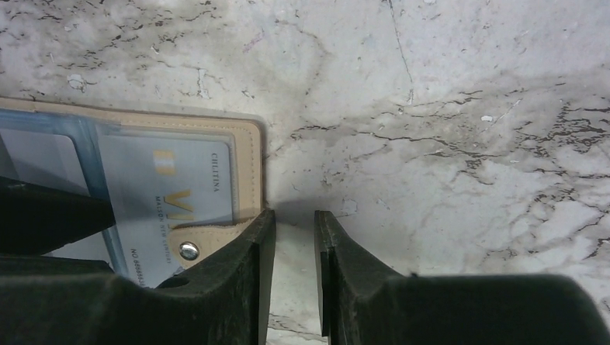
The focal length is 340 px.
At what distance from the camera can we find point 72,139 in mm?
152

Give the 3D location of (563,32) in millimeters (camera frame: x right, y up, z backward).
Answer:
(84, 45, -107)

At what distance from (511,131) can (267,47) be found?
9.5 cm

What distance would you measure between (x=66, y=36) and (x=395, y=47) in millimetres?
132

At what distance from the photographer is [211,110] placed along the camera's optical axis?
14.0 centimetres

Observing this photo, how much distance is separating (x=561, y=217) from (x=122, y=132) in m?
0.187

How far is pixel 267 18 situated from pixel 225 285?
0.312ft

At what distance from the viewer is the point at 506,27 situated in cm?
10.9

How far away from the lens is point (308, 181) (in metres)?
0.145

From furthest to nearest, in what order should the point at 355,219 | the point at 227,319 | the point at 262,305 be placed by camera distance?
the point at 355,219
the point at 262,305
the point at 227,319

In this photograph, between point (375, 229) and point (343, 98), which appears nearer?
point (343, 98)

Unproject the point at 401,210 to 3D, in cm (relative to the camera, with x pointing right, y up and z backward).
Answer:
(4.1, -1.6, -14.3)

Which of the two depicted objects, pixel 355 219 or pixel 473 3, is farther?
pixel 355 219

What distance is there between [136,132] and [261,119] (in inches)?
2.22

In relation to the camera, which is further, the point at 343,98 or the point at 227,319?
the point at 343,98

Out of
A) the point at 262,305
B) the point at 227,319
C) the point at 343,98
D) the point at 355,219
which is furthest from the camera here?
the point at 355,219

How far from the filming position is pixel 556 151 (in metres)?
0.122

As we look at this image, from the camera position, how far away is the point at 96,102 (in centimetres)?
14.9

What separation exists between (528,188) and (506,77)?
4.5 cm

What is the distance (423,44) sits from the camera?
11.6 centimetres

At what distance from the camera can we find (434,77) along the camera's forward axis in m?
0.119

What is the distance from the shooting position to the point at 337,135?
0.135m

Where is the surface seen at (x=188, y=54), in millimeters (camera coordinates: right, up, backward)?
(-45, 46, -133)
